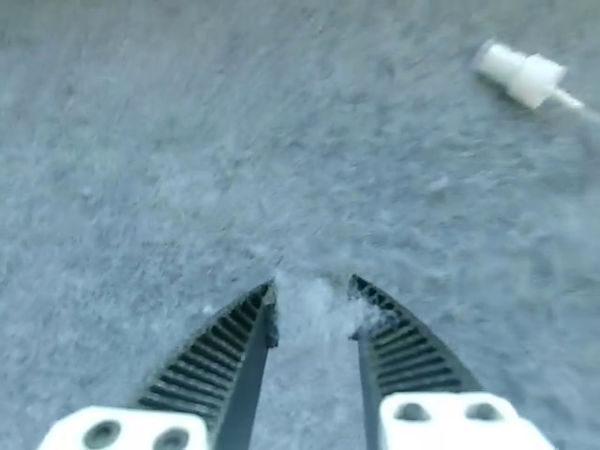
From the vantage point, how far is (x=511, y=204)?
0.691 feet

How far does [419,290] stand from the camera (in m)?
0.201

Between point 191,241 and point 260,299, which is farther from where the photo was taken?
point 191,241

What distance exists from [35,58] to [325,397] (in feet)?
0.983

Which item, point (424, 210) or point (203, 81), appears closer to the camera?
point (424, 210)

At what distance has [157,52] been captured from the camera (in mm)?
284

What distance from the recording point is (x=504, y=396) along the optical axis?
180mm

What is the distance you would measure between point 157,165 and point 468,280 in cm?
18.1

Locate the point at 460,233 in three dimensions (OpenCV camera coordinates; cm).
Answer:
(7.9, 0.5, 20.9)

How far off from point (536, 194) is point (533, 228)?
1.8cm

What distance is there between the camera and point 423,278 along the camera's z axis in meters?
0.203

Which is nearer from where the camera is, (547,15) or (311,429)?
(311,429)

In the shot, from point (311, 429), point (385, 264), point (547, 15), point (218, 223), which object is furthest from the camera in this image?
point (547, 15)

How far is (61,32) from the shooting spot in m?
0.306

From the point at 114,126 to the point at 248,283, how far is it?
0.138 metres

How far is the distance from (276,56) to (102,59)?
0.121 meters

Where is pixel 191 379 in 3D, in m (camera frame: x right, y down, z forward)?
(-0.023, 0.033, 0.089)

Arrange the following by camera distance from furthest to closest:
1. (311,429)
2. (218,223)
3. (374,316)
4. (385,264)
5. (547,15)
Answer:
(547,15)
(218,223)
(385,264)
(311,429)
(374,316)

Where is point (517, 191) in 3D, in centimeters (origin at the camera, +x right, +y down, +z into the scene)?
(10.9, -1.6, 21.3)

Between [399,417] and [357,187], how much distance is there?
160 mm

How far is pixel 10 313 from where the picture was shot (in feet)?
0.744

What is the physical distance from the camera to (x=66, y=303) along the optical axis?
225mm

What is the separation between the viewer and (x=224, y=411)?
0.082 meters
